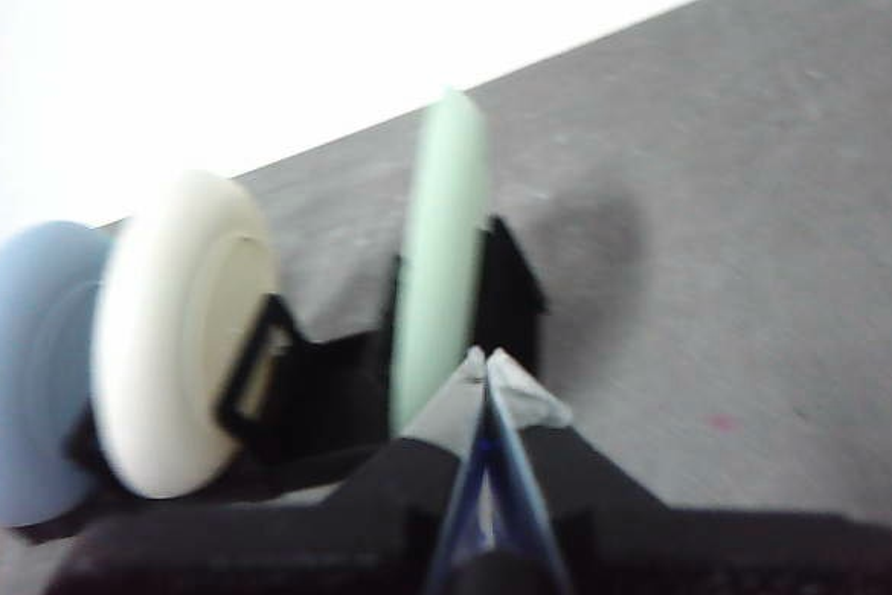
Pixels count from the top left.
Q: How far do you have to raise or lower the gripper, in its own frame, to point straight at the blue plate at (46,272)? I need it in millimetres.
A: Shift 103 mm down.
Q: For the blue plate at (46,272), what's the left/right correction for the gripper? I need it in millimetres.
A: 277 mm to the left or so.
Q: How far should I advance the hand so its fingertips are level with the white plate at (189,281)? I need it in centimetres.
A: It's 21.6 cm.
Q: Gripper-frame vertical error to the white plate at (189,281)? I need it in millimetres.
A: Move 79 mm down.
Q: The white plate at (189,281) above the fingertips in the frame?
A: Yes.
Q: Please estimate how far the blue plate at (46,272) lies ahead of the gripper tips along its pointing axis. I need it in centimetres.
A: I'd say 28.3 cm.
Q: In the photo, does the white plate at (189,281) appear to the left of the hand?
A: Yes.
